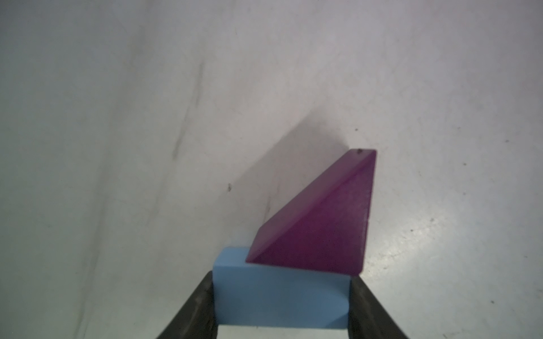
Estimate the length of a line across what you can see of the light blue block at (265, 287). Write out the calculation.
True span ≈ 5.4 cm
Edges: (213, 285), (349, 291)
Apparent span = sqrt((349 - 213)^2 + (291 - 285)^2) = 136 px
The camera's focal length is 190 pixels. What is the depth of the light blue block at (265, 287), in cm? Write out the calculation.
Distance = focal length * true span / apparent span = 190 * 5.4 / 136 = 7.5 cm
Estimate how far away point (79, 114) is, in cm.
8.8
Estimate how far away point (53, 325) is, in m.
0.103
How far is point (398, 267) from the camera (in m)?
0.091
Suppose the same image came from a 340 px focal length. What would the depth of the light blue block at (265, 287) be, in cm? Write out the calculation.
Distance = focal length * true span / apparent span = 340 * 5.4 / 136 = 13.5 cm
